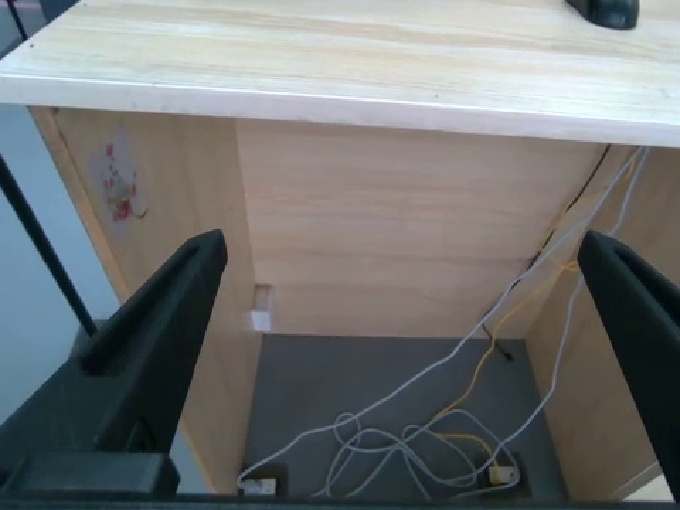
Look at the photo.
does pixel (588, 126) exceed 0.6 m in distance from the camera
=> No.
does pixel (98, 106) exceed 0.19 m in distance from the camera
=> Yes.
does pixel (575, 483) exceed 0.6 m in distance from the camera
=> Yes.
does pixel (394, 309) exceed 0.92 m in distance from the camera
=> Yes.
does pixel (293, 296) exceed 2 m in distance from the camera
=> No.
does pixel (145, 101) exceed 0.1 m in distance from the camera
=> Yes.
